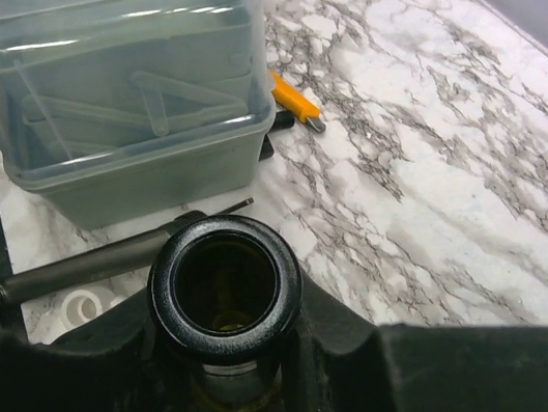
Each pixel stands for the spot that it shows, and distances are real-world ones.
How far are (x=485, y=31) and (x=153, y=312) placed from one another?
25.87 inches

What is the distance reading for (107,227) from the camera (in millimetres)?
395

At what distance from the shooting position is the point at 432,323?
1.211 feet

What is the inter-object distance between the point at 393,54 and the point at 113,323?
1.823 ft

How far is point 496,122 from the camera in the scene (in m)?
0.50

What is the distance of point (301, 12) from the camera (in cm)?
58.5

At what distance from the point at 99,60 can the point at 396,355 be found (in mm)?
268

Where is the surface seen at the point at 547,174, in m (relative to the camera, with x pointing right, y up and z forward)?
(0.305, 0.035, 0.463)

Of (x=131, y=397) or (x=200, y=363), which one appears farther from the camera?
(x=200, y=363)

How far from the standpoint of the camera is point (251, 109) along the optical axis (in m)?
0.33

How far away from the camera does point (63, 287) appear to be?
338 millimetres

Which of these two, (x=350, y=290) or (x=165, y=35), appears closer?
(x=165, y=35)

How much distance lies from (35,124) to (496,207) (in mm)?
435

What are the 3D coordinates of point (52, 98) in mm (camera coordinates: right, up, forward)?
(-143, 69, 253)

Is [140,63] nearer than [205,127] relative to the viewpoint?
Yes

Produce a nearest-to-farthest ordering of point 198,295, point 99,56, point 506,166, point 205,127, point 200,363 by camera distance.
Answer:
point 200,363 → point 198,295 → point 99,56 → point 205,127 → point 506,166

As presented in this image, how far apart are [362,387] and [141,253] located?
0.31m

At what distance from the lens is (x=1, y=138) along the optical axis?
265 millimetres

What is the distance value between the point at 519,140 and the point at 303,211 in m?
0.28

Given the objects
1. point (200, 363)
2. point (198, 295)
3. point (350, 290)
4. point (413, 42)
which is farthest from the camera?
point (413, 42)

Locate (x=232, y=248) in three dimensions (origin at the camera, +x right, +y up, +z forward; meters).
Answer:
(-0.010, -0.011, 0.100)

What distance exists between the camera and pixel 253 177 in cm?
41.8

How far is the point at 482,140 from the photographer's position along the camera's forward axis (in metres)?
0.48
